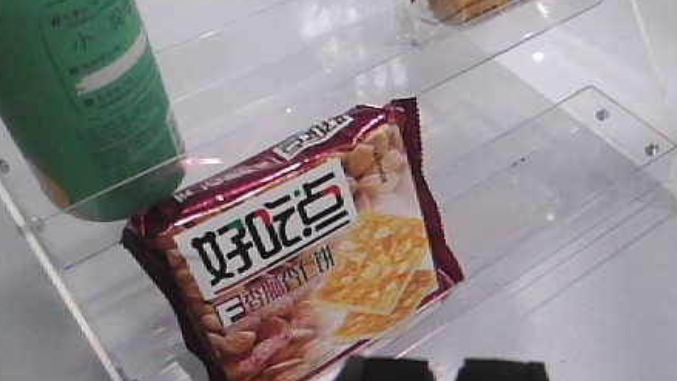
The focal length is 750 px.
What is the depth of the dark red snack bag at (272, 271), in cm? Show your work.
Physical size ≈ 13.6 cm
Edge pixels: (180, 323), (427, 186)
Apparent size = √((427 - 180)² + (323 - 186)²) = 282 px
Depth = focal length · physical size / apparent size = 750 · 13.6 / 282 = 36.2 cm
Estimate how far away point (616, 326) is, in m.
0.433
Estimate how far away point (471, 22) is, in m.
0.423
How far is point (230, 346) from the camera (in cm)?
34.6
